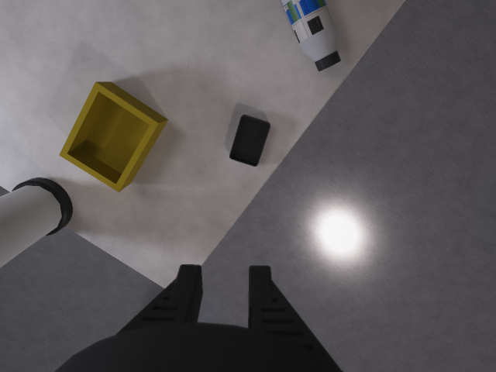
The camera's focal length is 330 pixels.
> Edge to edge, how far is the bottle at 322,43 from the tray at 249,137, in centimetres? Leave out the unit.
9
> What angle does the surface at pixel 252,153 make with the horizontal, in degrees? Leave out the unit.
0
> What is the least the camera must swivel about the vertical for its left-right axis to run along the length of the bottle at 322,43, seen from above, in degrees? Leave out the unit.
64
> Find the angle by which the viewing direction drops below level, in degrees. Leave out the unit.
73
